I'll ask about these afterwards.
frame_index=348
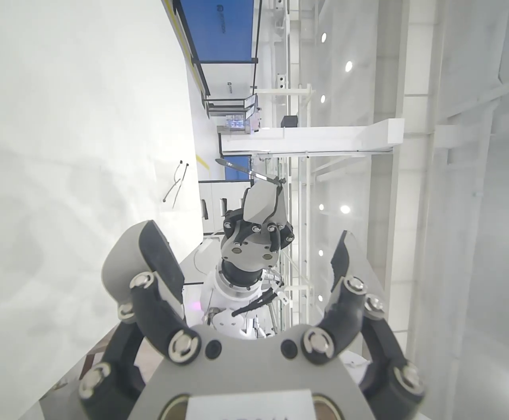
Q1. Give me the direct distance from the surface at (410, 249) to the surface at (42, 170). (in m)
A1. 3.81

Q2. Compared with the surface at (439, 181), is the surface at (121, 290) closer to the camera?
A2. Yes.

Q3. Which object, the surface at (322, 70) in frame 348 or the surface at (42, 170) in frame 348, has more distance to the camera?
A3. surface at (322, 70) in frame 348

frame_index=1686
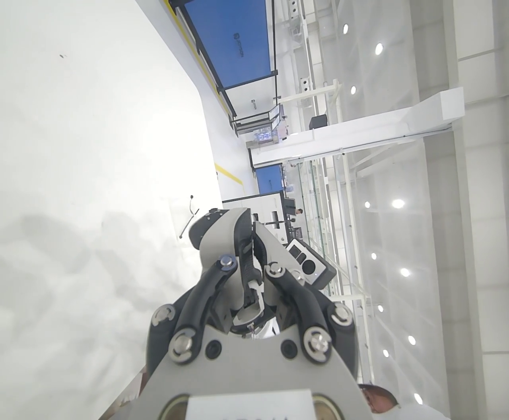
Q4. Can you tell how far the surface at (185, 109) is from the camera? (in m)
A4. 0.45

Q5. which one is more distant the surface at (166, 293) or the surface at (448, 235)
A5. surface at (448, 235)

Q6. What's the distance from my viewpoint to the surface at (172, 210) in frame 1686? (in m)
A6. 0.34

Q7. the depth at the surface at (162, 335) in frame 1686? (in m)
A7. 0.06

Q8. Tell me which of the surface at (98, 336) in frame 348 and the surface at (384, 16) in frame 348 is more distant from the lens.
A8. surface at (384, 16) in frame 348

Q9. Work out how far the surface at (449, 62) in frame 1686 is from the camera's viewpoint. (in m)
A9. 2.39

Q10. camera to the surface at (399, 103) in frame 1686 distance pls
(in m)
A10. 2.76

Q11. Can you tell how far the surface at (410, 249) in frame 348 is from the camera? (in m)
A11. 2.77

